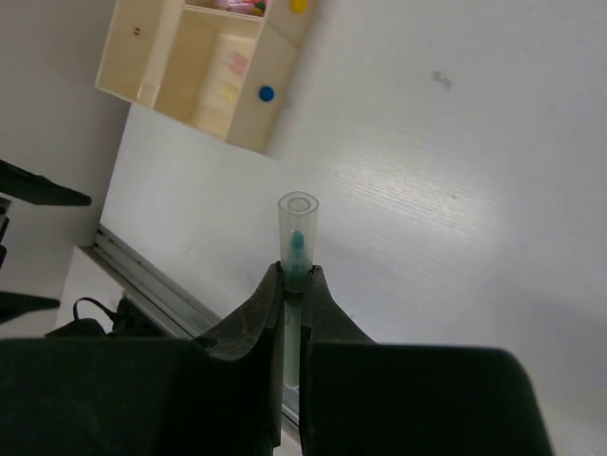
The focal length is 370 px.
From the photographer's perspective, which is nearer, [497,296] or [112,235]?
[497,296]

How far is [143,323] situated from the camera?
62.6cm

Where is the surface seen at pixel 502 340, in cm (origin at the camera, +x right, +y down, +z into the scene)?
(17.9, 10.8, 34.7)

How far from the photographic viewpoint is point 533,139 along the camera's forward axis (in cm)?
34.1

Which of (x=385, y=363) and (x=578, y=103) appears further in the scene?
(x=578, y=103)

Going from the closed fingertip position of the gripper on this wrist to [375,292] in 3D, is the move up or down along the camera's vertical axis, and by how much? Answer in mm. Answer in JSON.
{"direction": "down", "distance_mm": 55}

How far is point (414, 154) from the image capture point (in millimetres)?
400

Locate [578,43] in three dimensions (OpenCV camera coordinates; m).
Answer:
(0.235, -0.161, 0.325)

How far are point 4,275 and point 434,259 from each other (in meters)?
0.75

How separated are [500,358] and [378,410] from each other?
0.01 meters

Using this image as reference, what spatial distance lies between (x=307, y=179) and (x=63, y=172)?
50.5 centimetres

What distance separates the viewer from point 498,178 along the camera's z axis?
355 mm

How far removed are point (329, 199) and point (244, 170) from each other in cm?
14.8

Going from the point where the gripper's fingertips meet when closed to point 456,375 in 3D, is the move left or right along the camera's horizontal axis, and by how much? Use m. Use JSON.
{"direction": "right", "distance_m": 0.018}

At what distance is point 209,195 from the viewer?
566 mm

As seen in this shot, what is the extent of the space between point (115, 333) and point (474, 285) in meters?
0.57

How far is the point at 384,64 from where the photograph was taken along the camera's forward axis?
42.3cm

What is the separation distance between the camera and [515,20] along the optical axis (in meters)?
0.35

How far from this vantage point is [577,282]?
0.32 m

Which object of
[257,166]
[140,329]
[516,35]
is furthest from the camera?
[140,329]

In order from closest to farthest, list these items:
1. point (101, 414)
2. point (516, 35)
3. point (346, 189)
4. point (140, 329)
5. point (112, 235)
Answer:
1. point (101, 414)
2. point (516, 35)
3. point (346, 189)
4. point (140, 329)
5. point (112, 235)

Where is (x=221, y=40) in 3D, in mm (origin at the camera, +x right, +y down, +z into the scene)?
(-137, -280, 560)

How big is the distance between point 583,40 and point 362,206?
252mm

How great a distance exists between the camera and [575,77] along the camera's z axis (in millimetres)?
325

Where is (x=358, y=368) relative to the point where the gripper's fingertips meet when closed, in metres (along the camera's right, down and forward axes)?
(0.010, -0.007, -0.117)

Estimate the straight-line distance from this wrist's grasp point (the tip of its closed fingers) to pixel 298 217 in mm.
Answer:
33
